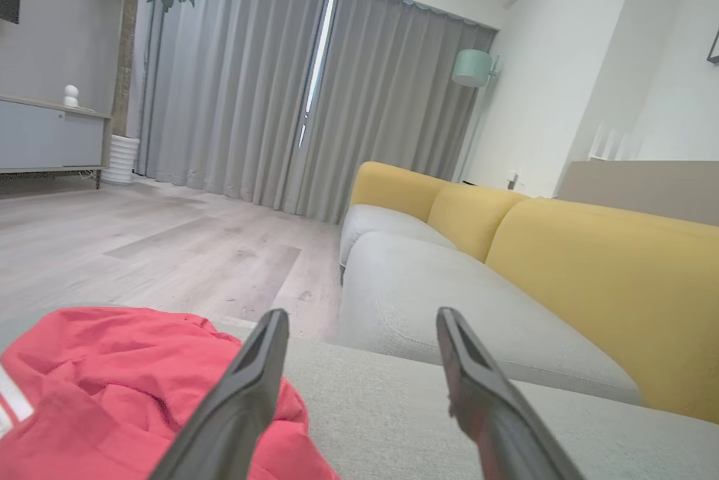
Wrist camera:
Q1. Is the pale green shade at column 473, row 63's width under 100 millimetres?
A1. nope

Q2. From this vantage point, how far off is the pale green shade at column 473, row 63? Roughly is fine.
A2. Its depth is about 286 centimetres.

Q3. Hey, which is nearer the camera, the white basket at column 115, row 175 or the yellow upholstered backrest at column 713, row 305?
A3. The yellow upholstered backrest, by the look of it.

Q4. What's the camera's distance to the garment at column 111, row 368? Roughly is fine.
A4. It's roughly 28 centimetres from the lens.

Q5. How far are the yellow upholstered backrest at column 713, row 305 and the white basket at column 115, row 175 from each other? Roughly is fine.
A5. It comes to 337 centimetres.

